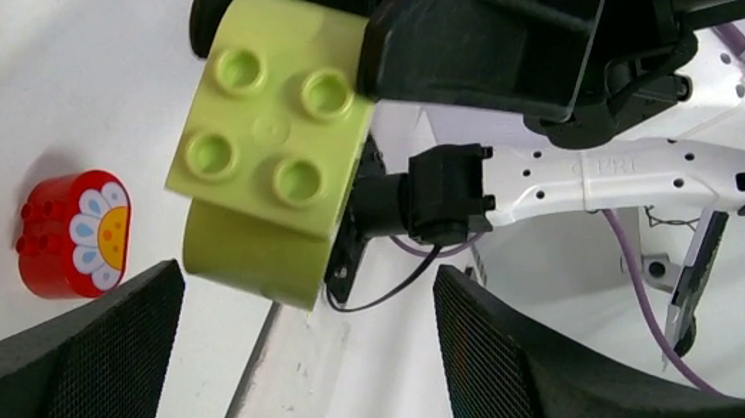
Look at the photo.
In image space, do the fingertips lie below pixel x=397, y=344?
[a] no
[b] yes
[a] no
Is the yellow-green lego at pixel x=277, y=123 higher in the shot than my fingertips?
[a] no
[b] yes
[b] yes
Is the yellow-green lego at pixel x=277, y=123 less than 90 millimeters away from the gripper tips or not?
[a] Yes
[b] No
[a] Yes
